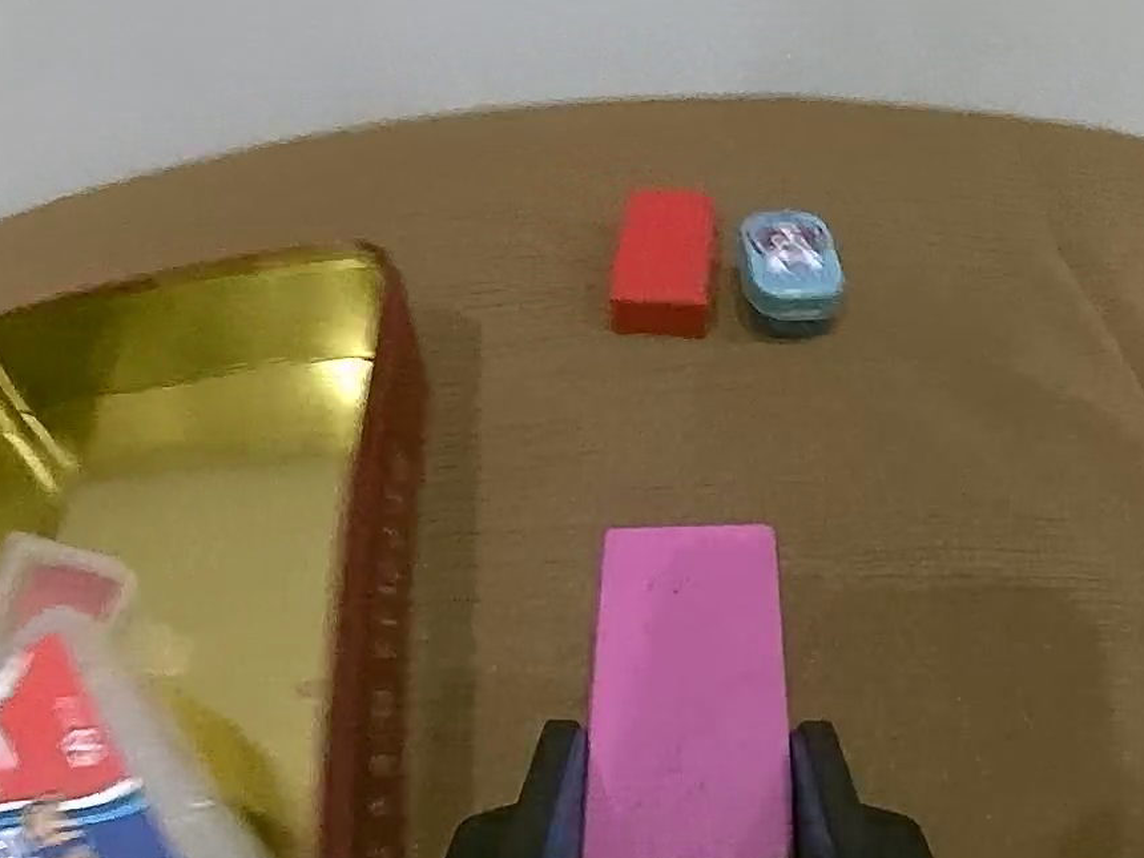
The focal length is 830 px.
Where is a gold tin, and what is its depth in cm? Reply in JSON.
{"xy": [377, 459], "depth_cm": 17.2}
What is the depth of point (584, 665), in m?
0.19
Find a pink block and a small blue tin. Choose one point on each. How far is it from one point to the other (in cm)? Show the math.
Pink block: pixel (689, 699), depth: about 12.0 cm
Small blue tin: pixel (792, 273), depth: about 22.7 cm
Gap in the image plane: about 10.3 cm
Depth gap = 22.7 - 12.0 = 10.7 cm
Straight-line distance = sqrt(gap in the image plane^2 + depth gap^2) = sqrt(10.3^2 + 10.7^2) = 14.9 cm
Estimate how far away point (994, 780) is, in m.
0.17
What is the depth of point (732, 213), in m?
0.28
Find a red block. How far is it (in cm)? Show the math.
Position in the image: (659, 280)
Edge pixels: (614, 259), (715, 266)
Span in the image = sqrt((715 - 614)^2 + (266 - 259)^2) = 101 px
True span: about 3.0 cm
Distance = focal length * true span / span in the image = 830 * 3.0 / 101 = 24.7 cm
